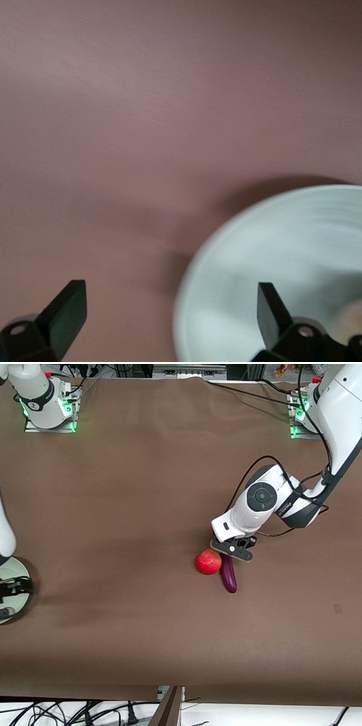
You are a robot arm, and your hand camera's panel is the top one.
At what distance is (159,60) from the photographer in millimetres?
222

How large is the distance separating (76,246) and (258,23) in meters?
0.230

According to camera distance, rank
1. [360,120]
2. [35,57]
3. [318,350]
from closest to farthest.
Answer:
[318,350] → [360,120] → [35,57]

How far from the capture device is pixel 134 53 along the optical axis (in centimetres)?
22.4

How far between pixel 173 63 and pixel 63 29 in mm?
90

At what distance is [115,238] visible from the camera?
0.248 metres

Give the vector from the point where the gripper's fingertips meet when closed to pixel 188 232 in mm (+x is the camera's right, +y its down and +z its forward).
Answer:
(10, -19, 75)

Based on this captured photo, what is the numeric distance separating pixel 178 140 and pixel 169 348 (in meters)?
0.183

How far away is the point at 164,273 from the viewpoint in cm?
24.7

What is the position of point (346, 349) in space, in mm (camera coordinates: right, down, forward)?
(57, 58, 97)

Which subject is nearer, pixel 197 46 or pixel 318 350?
pixel 318 350

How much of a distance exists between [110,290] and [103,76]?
17.9cm

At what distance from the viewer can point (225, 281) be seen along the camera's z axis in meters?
0.231

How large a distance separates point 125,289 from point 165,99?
0.163 m

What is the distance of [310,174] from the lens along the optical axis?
21.9 centimetres

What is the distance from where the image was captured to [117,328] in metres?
0.261

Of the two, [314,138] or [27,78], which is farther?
[27,78]

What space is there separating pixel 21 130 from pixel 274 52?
209 mm

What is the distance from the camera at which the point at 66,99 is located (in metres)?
0.236

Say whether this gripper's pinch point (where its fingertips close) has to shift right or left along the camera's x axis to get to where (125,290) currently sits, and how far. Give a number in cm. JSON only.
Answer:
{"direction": "left", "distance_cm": 4.4}

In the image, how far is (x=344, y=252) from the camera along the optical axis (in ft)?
0.719

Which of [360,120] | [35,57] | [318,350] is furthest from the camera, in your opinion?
[35,57]

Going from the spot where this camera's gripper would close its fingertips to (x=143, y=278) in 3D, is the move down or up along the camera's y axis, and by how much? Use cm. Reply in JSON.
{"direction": "down", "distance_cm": 2.3}

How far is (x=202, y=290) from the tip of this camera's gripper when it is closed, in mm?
73

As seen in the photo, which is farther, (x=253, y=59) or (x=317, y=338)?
(x=253, y=59)

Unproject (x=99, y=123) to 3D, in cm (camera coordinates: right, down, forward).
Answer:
(-6.5, -4.6, 23.5)

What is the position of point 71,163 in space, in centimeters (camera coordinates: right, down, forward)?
(-9.0, -1.4, 24.3)
